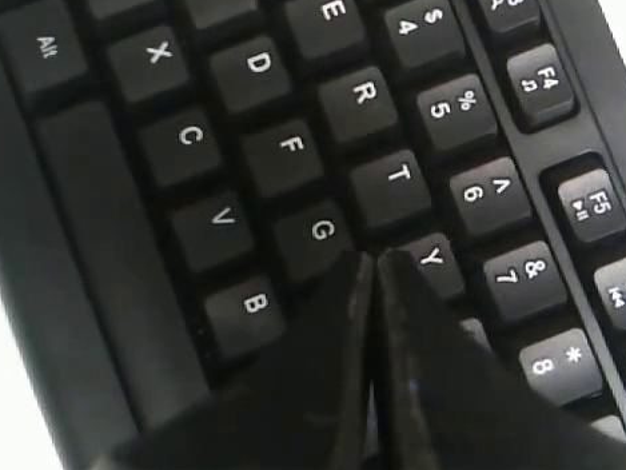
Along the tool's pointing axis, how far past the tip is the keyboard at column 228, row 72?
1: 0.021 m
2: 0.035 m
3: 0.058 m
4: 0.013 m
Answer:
2
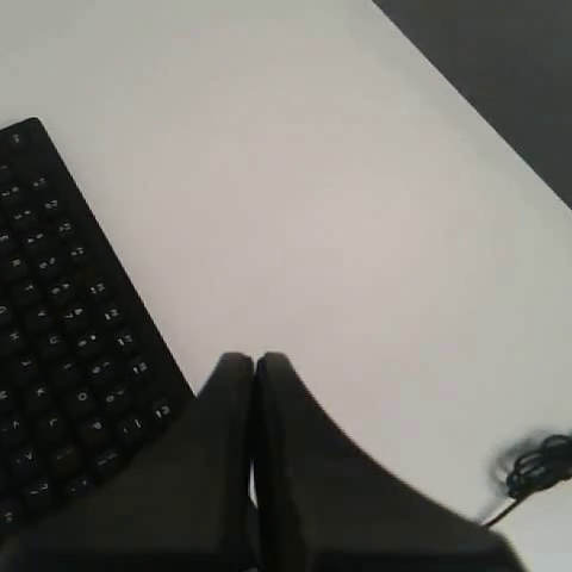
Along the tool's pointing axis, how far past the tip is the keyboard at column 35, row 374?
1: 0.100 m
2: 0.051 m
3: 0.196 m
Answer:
3
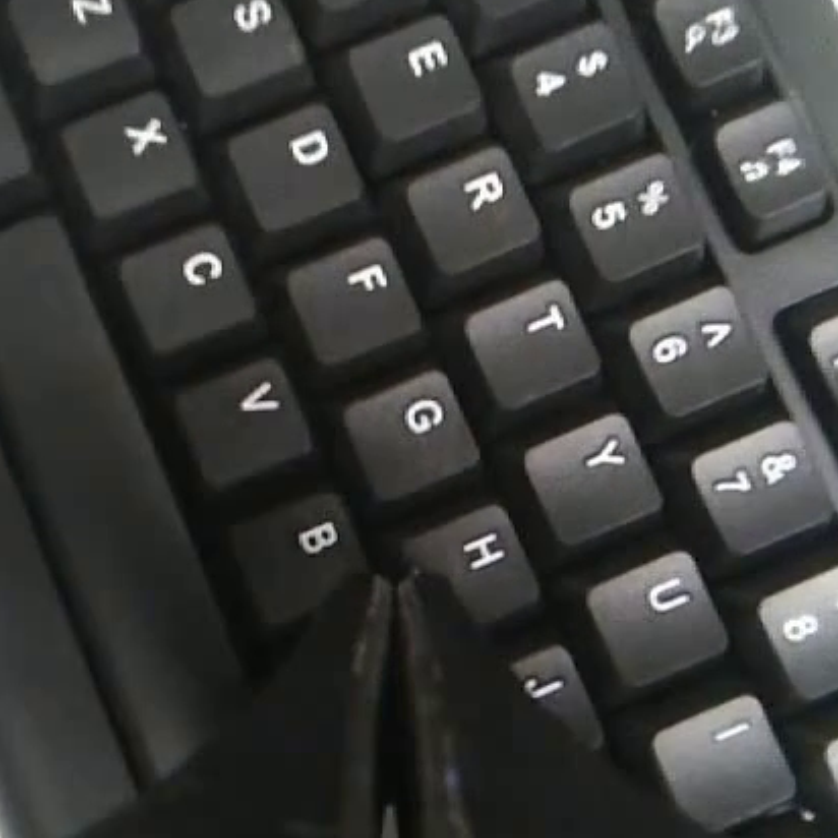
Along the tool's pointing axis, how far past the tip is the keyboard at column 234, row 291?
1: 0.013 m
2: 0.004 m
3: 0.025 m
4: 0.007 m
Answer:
3
